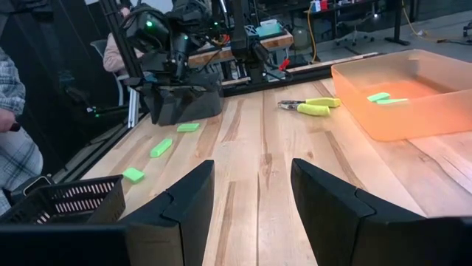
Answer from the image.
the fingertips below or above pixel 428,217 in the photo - Above.
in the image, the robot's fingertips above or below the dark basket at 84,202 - Above.
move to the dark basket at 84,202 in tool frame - Left by 24 cm; down by 17 cm; forward by 21 cm.
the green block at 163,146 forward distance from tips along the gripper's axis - 38 cm.
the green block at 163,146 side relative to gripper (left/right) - Left.
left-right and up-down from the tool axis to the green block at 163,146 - Left by 17 cm; down by 15 cm.
